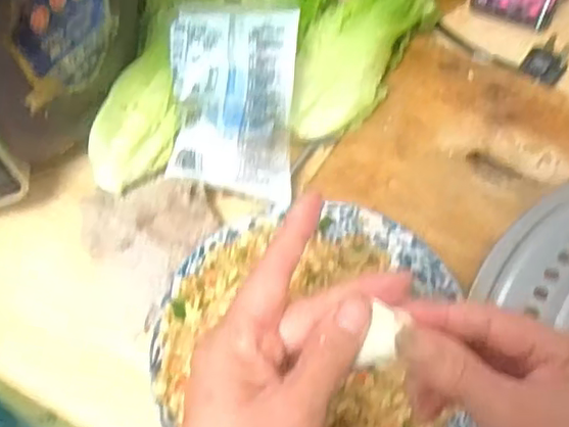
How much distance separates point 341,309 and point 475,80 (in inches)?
13.63

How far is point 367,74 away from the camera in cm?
52.4

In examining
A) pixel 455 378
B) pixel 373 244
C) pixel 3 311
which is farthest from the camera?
pixel 3 311

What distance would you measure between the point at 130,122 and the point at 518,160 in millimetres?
312

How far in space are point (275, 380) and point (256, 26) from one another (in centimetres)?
31.2

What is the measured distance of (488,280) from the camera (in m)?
0.461

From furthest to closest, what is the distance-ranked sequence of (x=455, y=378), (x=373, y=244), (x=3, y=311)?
1. (x=3, y=311)
2. (x=373, y=244)
3. (x=455, y=378)

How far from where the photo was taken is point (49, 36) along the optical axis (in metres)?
0.430

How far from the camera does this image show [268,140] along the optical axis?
50.4 centimetres

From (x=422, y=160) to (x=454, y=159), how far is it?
2.6 centimetres

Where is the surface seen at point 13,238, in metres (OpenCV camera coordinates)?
(-0.220, 0.020, 0.533)

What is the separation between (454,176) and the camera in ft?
1.700

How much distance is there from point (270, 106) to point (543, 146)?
0.225 m

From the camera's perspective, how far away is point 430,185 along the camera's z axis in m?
0.514

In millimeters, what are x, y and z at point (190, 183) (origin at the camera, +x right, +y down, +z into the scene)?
(-72, -23, 498)

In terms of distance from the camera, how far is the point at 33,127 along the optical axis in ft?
1.685

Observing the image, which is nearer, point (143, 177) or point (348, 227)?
point (348, 227)

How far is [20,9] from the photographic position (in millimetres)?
400

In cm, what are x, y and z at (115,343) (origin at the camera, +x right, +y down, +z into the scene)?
(-12.2, 9.4, 47.8)

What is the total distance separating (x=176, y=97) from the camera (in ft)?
1.729

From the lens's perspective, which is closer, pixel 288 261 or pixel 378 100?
pixel 288 261

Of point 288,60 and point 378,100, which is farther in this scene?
point 378,100

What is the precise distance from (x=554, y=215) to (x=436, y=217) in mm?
86
